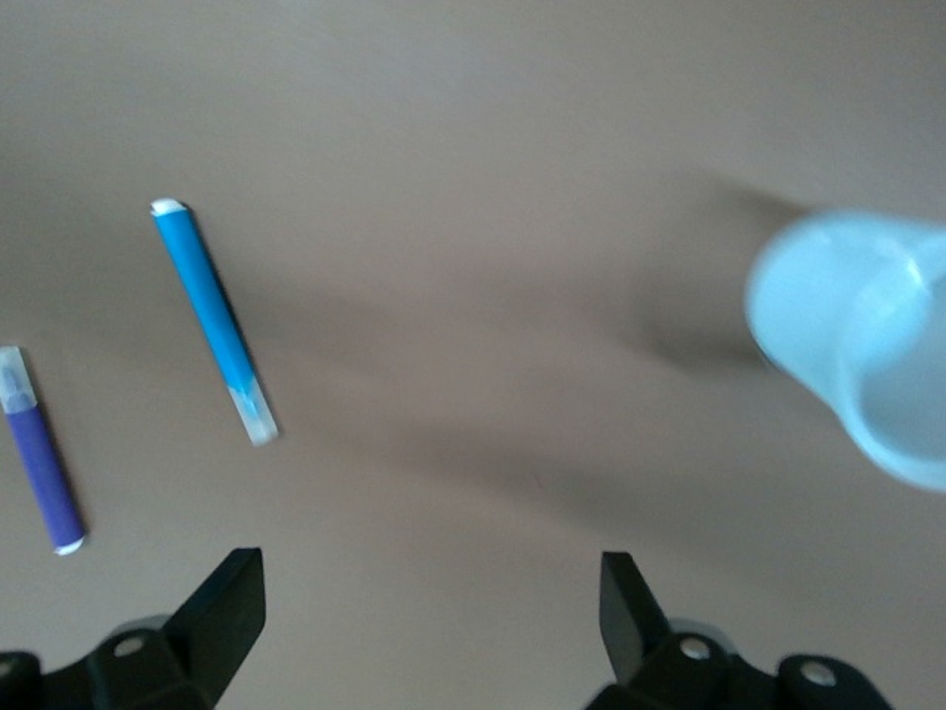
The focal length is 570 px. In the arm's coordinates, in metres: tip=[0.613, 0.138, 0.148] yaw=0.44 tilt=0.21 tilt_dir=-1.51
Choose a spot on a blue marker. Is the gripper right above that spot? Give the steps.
Blue marker: at (172, 218)
Going straight down, the gripper lands at: (474, 385)
Gap right in the image ≈ -0.145 m
Gap up in the image ≈ 0.089 m
Image right, in the arm's axes = (cos(yaw), sin(yaw)) = (cos(0.44), sin(0.44)) = (0.905, 0.426)
Image up, in the arm's axes = (-sin(yaw), cos(yaw)) = (-0.426, 0.905)
Move = gap right × image right + gap up × image up = -0.145 × (0.905, 0.426) + 0.089 × (-0.426, 0.905) = (-0.169, 0.019) m
New position = tip + move = (0.613, 0.138) + (-0.169, 0.019) = (0.444, 0.157) m
Distance to move = √((-0.169)² + 0.019²) = 0.170 m
Lined up (within 0.02 m)? 0.170 ≥ 0.02, so no
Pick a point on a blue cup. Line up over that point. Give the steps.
Blue cup: at (846, 292)
Going straight down, the gripper lands at: (474, 385)
Gap right in the image ≈ 0.138 m
Gap up in the image ≈ 0.065 m
Image right, in the arm's axes = (cos(yaw), sin(yaw)) = (cos(0.44), sin(0.44)) = (0.905, 0.426)
Image up, in the arm's axes = (-sin(yaw), cos(yaw)) = (-0.426, 0.905)
Move = gap right × image right + gap up × image up = 0.138 × (0.905, 0.426) + 0.065 × (-0.426, 0.905) = (0.097, 0.118) m
New position = tip + move = (0.613, 0.138) + (0.097, 0.118) = (0.710, 0.256) m
Distance to move = √(0.097² + 0.118²) = 0.153 m
Lined up before the move (within 0.02 m)? 0.153 ≥ 0.02, so no
